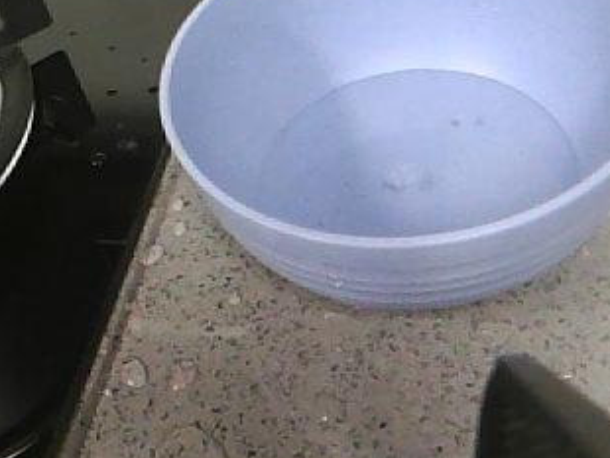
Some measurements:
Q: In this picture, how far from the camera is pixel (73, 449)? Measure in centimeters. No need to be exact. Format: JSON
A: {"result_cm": 30}
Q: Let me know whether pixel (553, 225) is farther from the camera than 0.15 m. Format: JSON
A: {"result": true}
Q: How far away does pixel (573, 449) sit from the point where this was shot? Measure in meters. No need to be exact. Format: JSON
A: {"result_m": 0.09}
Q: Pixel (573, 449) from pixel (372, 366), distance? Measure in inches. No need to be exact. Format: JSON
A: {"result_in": 8}
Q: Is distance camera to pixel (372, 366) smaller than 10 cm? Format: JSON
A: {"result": false}
